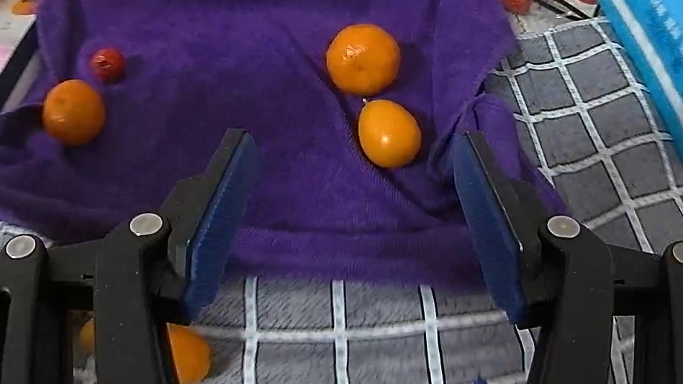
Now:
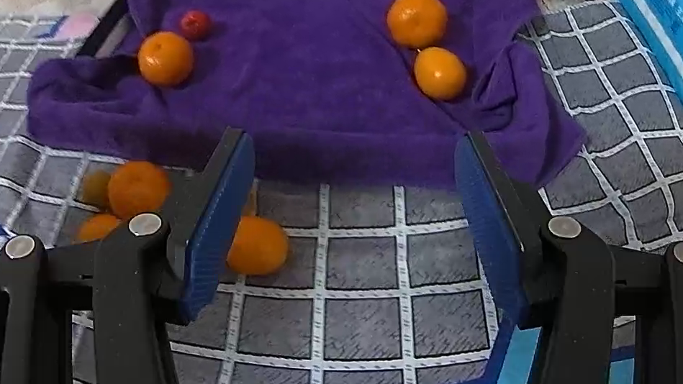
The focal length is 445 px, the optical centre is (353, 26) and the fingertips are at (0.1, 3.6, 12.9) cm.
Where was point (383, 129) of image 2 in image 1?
[319, 208]
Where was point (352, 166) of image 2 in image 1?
[279, 264]
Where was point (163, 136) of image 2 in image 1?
[72, 208]
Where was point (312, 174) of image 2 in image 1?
[237, 266]
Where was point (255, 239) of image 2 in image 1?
[176, 346]
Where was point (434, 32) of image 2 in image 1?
[382, 78]
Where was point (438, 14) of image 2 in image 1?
[388, 56]
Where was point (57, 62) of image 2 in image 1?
out of view
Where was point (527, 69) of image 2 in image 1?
[498, 132]
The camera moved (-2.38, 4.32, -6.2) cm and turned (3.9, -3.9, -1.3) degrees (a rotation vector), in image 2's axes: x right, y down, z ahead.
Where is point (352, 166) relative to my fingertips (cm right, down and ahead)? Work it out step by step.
In image 1: (279, 264)
Lens distortion: too large to triangulate
Depth by eye ≈ 23.6 cm
Right of the camera ≈ -0.1 cm
Down from the camera ≈ 7.7 cm
From the fingertips = (right, down, depth) - fingertips = (-0.1, 7.7, 23.6) - (0.1, 3.6, 12.9) = (-0.2, 4.1, 10.7) cm
Between the fingers? no
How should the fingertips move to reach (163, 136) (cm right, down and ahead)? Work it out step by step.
In image 1: (72, 208)
Lens distortion: too large to triangulate
Depth by eye ≈ 24.0 cm
Right of the camera ≈ -11.3 cm
Down from the camera ≈ 6.5 cm
From the fingertips = (right, down, depth) - fingertips = (-11.3, 6.5, 24.0) - (0.1, 3.6, 12.9) = (-11.4, 2.9, 11.1) cm
Between the fingers? no
